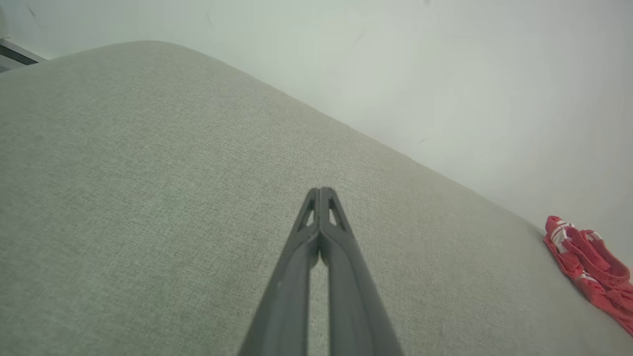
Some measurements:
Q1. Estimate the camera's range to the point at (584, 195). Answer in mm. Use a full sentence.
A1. The camera sees the point at (584, 195) at a depth of 676 millimeters.

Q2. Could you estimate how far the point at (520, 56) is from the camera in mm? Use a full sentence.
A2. The camera is separated from the point at (520, 56) by 504 millimeters.

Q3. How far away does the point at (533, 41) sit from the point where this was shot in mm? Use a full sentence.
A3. By my estimate, the point at (533, 41) is 487 millimeters from the camera.

